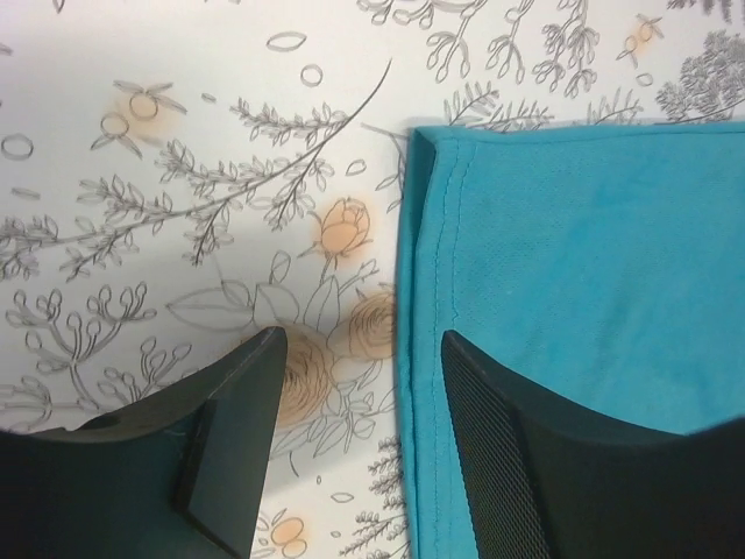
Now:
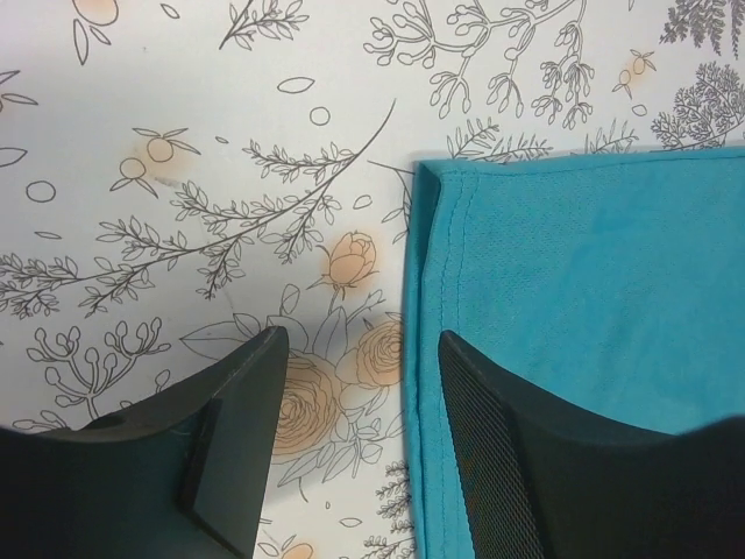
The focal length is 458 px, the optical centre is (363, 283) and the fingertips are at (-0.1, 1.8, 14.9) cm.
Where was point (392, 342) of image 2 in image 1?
[386, 315]
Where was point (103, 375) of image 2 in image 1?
[86, 342]
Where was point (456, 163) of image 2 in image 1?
[453, 130]
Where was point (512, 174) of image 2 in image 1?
[511, 143]
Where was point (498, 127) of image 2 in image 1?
[498, 92]
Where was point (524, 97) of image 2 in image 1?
[525, 62]
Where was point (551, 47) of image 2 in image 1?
[554, 9]
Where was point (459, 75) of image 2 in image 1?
[457, 36]
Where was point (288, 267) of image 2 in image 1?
[278, 234]
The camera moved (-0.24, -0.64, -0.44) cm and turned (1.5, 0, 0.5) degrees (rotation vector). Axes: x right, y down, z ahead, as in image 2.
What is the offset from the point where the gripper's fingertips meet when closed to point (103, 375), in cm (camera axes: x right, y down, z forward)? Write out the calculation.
Match in image 1: (86, 342)
Lens distortion: small
Without the rotation = (86, 342) rotated by (-1.5, 0, -0.5) degrees = (86, 357)
Parallax in y = 357 − 375 = -18 px
Pixels from centre = 357 − 283 = 74 px
Depth = (focal length × move down − pixels from centre × move ahead) ÷ parallax = (458 × (-0.64) − 74 × (-0.44)) ÷ (-18) = (-293.12 − (-32.56)) ÷ (-18) = -260.56 ÷ (-18) = 14.5 cm
Right of the camera = (x − centre x) × depth ÷ focal length = (103 − 363) × 14.5 ÷ 458 = -8.2 cm
Down from the camera = (y − centre y) × depth ÷ focal length = (375 − 283) × 14.5 ÷ 458 = 2.9 cm
From the fingertips = (right, down, depth) − fingertips = (-8.2, 2.9, 14.5) − (-0.1, 1.8, 14.9) = (-8.1, 1.1, -0.4) cm
Between the fingers? no
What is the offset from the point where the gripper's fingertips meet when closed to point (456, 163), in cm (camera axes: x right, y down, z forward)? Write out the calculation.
Match in image 1: (453, 130)
Lens distortion: small
Without the rotation = (453, 130) rotated by (-1.5, 0, -0.5) degrees = (451, 142)
Parallax in y = 142 − 163 = -21 px
Pixels from centre = 142 − 283 = -141 px
Depth = (focal length × move down − pixels from centre × move ahead) ÷ parallax = (458 × (-0.64) − (-141) × (-0.44)) ÷ (-21) = (-293.12 − 62.04) ÷ (-21) = -355.16 ÷ (-21) = 16.9 cm
Right of the camera = (x − centre x) × depth ÷ focal length = (456 − 363) × 16.9 ÷ 458 = 3.4 cm
Down from the camera = (y − centre y) × depth ÷ focal length = (163 − 283) × 16.9 ÷ 458 = -4.4 cm
From the fingertips = (right, down, depth) − fingertips = (3.4, -4.4, 16.9) − (-0.1, 1.8, 14.9) = (3.5, -6.2, 2.0) cm
Between the fingers? no
